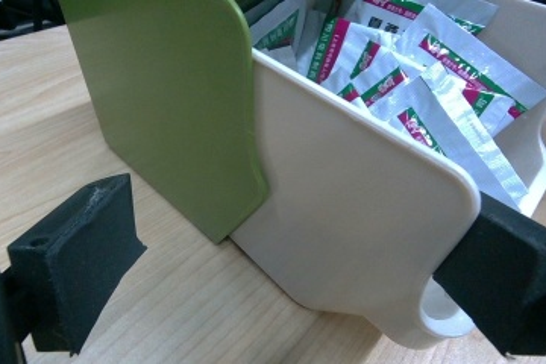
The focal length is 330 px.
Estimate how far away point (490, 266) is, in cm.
6.7
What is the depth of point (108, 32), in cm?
14.6
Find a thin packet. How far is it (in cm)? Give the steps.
Position in the image: (434, 41)
Opposite edges: (413, 21), (520, 113)
Span in the image = √((520 - 413)² + (113 - 21)²) = 141 px
Real span ≈ 6.4 cm
Depth = focal length · real span / span in the image = 330 · 6.4 / 141 = 15.0 cm
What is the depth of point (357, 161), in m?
0.08
